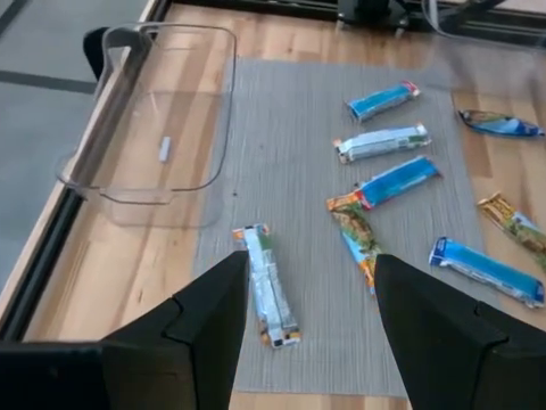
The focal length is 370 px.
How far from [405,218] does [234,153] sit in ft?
0.807

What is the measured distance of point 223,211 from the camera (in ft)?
1.547

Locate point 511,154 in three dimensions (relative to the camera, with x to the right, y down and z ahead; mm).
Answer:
(352, -75, 527)

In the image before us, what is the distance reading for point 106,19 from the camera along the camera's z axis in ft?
6.651

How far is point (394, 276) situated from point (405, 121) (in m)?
0.514

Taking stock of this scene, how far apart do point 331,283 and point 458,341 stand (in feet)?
1.216

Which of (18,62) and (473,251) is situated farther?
(18,62)

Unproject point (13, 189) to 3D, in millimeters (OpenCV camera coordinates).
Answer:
(-1023, -60, 1476)

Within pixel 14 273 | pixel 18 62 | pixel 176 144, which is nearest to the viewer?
pixel 14 273

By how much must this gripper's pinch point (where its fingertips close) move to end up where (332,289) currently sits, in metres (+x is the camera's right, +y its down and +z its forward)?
(0.055, 0.078, 0.315)

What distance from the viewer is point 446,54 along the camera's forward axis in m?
0.597

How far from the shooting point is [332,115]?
0.556m

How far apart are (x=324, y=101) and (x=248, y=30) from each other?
211 millimetres

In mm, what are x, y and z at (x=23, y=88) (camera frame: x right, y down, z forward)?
(-1168, -546, 1756)

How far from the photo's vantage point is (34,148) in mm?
1579

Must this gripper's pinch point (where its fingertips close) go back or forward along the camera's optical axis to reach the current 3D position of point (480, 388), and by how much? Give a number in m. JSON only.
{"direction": "back", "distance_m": 0.050}

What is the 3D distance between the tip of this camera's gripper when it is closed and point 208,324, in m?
0.050

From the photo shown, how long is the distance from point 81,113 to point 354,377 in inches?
67.61

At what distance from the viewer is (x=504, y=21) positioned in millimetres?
678

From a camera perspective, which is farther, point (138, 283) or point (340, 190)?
point (340, 190)

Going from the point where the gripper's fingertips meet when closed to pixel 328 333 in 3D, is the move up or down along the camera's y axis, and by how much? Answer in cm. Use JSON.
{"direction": "down", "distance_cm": 12.0}

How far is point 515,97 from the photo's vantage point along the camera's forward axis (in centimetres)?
58.7

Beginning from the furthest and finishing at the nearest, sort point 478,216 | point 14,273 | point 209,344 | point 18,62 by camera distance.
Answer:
1. point 18,62
2. point 478,216
3. point 14,273
4. point 209,344

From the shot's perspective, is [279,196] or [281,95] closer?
[279,196]

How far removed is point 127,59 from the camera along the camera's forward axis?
1.947ft

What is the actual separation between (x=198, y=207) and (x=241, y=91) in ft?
0.697

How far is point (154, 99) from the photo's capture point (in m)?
0.565
